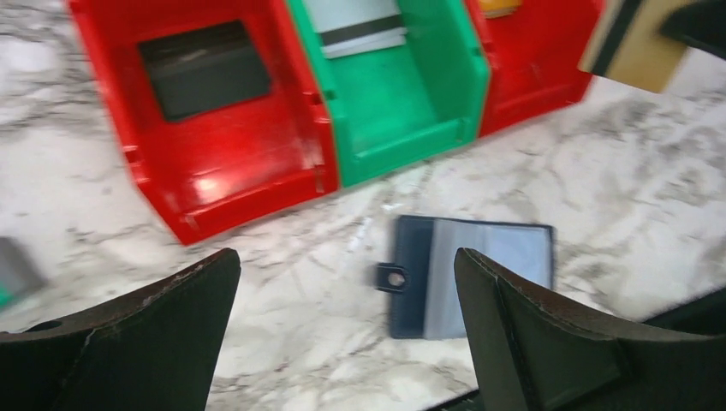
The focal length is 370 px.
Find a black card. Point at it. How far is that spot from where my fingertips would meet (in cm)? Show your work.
Where the fingertips would meet: at (348, 256), depth ≈ 14.9 cm
Black card: at (205, 69), depth ≈ 29.0 cm
Forward = object depth - fingertip depth = 29.0 - 14.9 = 14.1 cm
Right of the fingertips ≈ -11.9 cm
Down from the fingertips ≈ -12.9 cm
Distance = √(forward² + right² + down²) = √(14.1² + (-11.9)² + (-12.9)²) = 22.5 cm
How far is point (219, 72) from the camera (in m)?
0.292
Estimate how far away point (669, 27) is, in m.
0.217
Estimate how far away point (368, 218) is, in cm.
31.6
